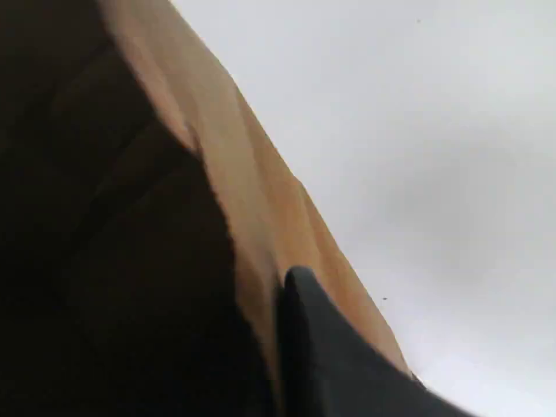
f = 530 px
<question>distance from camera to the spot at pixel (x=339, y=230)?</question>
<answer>35.0 cm.</answer>
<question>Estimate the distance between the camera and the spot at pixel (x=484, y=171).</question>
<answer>33.9 cm.</answer>
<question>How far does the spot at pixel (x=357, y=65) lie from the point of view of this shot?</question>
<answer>36.9 cm.</answer>
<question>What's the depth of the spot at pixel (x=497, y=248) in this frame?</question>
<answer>32.9 cm.</answer>
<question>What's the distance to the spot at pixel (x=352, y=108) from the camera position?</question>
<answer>36.4 cm.</answer>
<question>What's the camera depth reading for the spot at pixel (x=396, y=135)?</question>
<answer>35.5 cm.</answer>
